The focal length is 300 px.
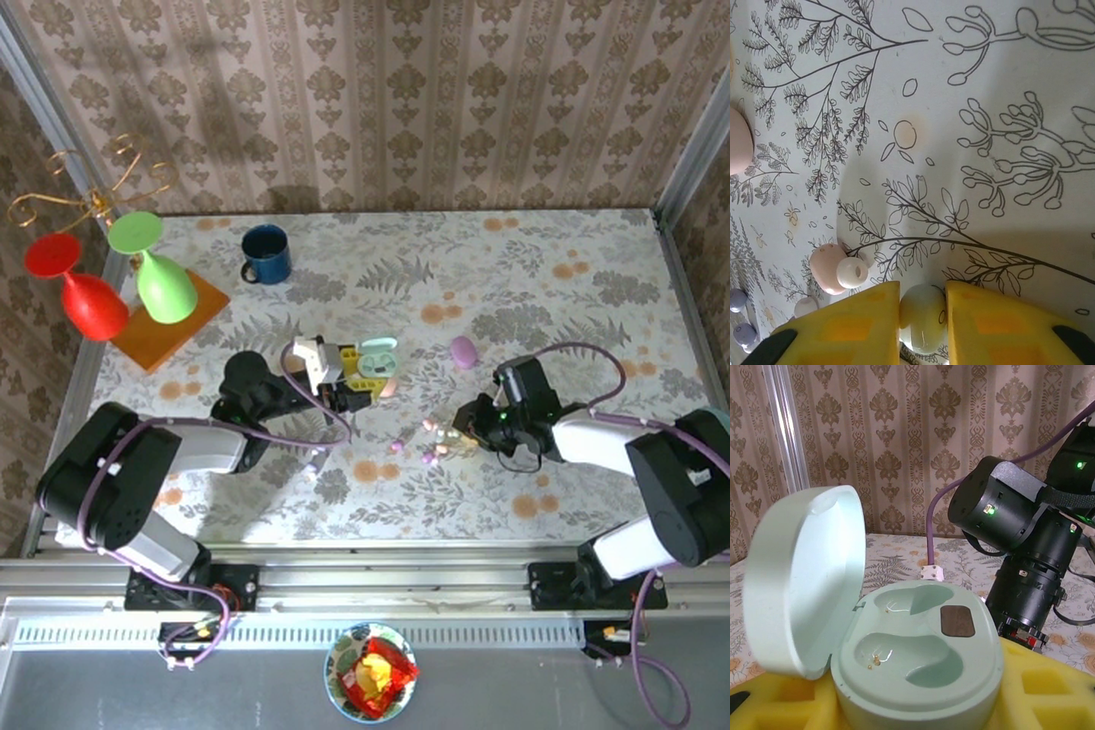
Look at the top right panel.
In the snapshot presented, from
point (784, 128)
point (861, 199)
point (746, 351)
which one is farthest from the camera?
point (746, 351)

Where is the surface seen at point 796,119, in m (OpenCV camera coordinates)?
(-0.050, -0.027, 0.130)

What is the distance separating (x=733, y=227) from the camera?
234mm

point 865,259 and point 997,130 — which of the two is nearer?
point 997,130

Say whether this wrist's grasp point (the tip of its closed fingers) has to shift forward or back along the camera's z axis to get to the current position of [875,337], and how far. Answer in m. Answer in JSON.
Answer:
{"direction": "back", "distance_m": 0.032}

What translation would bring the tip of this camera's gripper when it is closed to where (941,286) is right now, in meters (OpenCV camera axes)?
(0.006, -0.002, 0.003)

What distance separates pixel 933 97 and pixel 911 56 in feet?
0.04

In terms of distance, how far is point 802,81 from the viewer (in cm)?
12.0

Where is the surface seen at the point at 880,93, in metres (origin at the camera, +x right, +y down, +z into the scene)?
(-0.010, -0.028, 0.092)

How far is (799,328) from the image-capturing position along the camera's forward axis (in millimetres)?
65

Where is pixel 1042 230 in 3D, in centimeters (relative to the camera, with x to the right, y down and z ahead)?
(3.1, 1.1, 6.9)

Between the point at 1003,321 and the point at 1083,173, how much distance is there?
39 mm

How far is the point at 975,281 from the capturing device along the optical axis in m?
0.09

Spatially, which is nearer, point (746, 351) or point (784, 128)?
point (784, 128)

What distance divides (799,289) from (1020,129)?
6.41 inches

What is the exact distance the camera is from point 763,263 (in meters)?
0.21

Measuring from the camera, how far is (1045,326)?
0.06m

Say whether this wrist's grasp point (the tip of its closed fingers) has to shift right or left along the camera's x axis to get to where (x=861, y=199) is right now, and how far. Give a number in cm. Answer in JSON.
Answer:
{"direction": "left", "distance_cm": 2.3}

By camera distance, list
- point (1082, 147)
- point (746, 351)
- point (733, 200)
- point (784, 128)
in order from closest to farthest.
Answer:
point (1082, 147) < point (784, 128) < point (733, 200) < point (746, 351)

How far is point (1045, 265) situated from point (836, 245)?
87 mm

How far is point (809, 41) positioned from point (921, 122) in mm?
59

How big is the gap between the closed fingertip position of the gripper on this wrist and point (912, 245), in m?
0.02

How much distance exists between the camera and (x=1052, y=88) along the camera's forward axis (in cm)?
6.0

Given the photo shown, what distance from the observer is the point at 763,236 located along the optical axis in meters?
0.20

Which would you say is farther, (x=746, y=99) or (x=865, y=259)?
(x=746, y=99)

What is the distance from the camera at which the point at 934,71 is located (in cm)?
7.7
